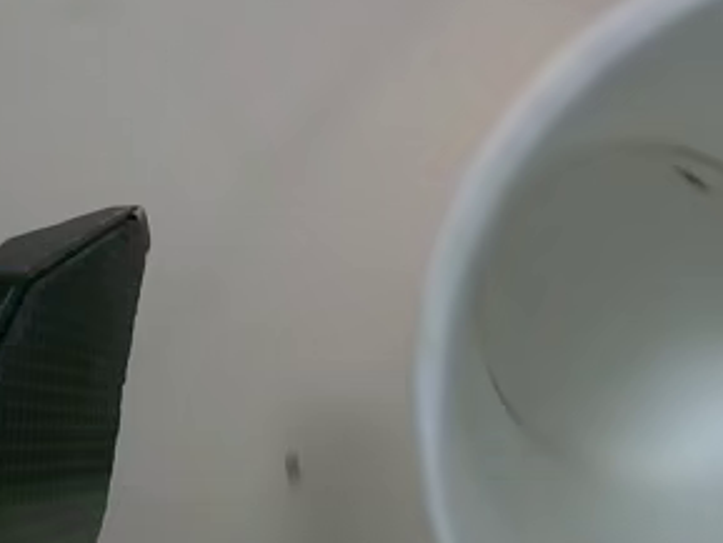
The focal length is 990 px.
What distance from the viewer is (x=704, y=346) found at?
155mm

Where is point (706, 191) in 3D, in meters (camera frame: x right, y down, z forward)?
(0.055, -0.013, 0.156)

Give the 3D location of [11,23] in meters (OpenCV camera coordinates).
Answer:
(-0.058, -0.041, 0.163)

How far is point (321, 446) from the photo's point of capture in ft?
0.519

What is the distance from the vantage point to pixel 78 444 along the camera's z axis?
0.271 feet

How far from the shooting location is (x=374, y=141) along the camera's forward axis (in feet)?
0.529

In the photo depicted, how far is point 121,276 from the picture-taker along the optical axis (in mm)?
93

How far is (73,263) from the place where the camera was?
82 millimetres

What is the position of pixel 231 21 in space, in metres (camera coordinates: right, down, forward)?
(-0.021, -0.041, 0.162)

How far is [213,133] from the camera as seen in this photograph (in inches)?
6.41

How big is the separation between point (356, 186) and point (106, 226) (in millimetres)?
74

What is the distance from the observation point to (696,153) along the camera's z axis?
6.10 inches

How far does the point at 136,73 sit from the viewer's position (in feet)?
0.535
